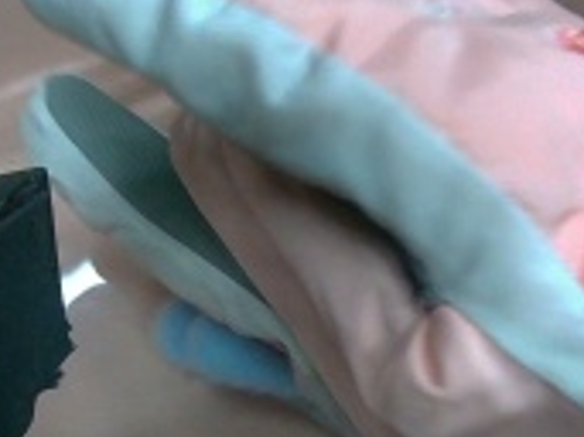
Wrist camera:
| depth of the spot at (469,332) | 8.9 centimeters |
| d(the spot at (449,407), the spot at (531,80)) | 4.2 centimeters |
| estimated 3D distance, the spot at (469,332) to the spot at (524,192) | 1.8 centimeters |
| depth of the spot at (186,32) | 9.6 centimeters |
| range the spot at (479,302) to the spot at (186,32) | 5.0 centimeters |
